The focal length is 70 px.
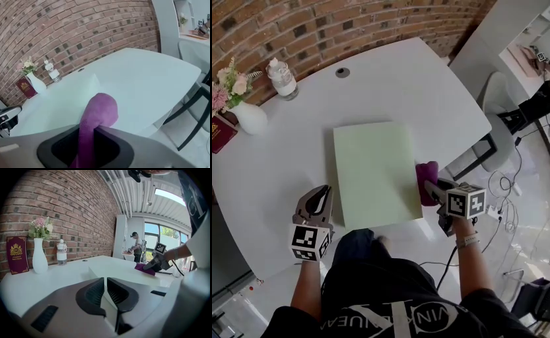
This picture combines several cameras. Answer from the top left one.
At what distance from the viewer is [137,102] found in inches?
7.85

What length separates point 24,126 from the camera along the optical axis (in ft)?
0.663

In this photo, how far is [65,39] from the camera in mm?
486

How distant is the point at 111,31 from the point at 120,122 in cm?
71.8

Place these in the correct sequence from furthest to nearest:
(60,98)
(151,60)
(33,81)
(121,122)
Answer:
1. (33,81)
2. (151,60)
3. (60,98)
4. (121,122)

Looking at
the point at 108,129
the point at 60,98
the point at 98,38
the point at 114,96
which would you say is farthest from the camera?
the point at 98,38

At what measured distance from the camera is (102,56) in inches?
26.45

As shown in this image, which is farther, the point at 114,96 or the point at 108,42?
the point at 108,42

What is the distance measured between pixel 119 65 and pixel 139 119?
31.3 cm

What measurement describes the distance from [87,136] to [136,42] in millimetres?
924

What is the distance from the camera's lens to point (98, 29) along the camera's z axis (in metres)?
0.553

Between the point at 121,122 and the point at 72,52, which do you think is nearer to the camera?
the point at 121,122

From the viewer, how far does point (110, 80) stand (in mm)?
319

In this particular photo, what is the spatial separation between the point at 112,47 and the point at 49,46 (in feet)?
1.861

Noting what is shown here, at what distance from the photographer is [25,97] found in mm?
500

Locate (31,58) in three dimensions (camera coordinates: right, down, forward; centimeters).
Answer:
(-61.6, -24.8, 41.2)

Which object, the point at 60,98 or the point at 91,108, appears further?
the point at 60,98

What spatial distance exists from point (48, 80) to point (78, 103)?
0.545 m

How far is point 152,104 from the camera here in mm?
180

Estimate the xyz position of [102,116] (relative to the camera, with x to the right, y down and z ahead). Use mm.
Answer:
(-2, 49, 103)

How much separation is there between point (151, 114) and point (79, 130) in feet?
0.552

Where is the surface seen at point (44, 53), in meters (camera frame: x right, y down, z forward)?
(-0.493, -0.277, 0.452)

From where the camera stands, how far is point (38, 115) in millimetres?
254
